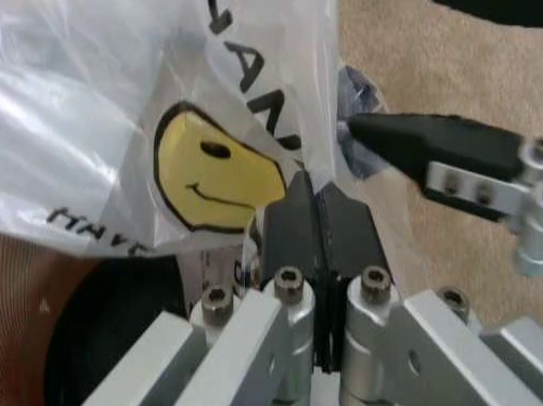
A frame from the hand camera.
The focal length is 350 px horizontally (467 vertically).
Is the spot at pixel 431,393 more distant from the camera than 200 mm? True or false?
false
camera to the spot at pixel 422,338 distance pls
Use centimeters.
It's 7.2 cm away.
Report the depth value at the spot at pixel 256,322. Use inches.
3.0 in from the camera.
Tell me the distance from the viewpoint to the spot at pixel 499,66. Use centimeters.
It's 63.5 cm away.
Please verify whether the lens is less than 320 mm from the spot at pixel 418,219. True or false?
false
